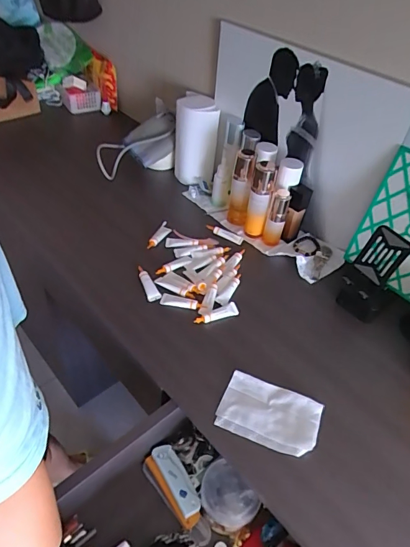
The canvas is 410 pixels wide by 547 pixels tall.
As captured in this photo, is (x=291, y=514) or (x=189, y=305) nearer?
(x=291, y=514)

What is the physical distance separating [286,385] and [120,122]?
999 mm

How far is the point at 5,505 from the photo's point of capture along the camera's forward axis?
0.335m

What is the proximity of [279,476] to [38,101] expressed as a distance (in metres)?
1.214

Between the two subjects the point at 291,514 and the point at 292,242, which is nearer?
the point at 291,514

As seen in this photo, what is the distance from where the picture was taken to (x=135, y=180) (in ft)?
3.345

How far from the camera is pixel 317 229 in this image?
90.1 cm

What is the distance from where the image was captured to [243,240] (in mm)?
851

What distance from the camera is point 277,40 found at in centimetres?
73.7

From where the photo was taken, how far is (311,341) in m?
0.684

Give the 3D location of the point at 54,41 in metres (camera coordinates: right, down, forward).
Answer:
(-0.491, -0.754, 1.316)

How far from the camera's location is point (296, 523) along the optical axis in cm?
48.7

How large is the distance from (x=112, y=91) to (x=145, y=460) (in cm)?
108.4

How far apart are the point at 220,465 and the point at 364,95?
632mm

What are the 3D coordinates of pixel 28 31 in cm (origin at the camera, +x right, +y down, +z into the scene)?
(-54.0, -74.2, 123.8)

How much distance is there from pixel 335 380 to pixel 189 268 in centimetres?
32.6

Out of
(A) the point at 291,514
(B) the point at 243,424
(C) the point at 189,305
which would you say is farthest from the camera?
(C) the point at 189,305

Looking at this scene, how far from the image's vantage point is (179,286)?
73.8cm

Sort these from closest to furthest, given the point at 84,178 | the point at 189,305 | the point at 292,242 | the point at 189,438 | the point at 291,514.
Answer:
the point at 291,514 < the point at 189,438 < the point at 189,305 < the point at 292,242 < the point at 84,178

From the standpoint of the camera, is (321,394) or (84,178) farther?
(84,178)

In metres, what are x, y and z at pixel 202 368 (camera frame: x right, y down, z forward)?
(-0.004, 0.145, 0.616)

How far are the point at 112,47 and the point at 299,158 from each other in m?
0.794

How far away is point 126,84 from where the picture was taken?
48.13 inches
